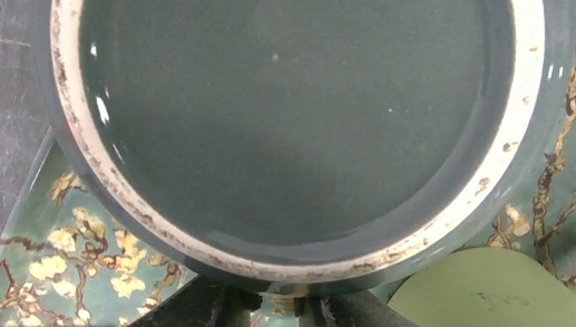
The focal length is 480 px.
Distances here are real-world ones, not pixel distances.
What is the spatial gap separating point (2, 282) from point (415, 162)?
15.1 centimetres

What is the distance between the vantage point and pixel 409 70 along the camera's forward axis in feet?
0.272

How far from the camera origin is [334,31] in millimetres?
82

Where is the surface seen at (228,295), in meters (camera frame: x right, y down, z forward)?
(-0.012, 0.026, 0.095)

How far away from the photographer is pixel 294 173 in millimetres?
87

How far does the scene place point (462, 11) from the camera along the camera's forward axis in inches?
3.20

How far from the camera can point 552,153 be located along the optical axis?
182mm

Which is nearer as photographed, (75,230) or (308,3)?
(308,3)

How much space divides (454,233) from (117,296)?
0.138 meters

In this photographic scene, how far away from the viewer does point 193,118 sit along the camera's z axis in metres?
0.086

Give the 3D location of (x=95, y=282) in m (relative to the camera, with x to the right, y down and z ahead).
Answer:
(-0.073, 0.045, 0.179)

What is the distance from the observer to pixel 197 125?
0.282 feet

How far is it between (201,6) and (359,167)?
1.54 inches

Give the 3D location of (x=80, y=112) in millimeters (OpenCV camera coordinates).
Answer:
(-36, -9, 84)

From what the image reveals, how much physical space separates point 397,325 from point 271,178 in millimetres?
33

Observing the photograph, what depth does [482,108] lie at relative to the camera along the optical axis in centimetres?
8.5

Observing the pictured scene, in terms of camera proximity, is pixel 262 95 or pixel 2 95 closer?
pixel 262 95

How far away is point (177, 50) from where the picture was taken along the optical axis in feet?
0.274

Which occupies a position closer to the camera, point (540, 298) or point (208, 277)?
point (208, 277)

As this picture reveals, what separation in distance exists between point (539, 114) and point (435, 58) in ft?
0.068
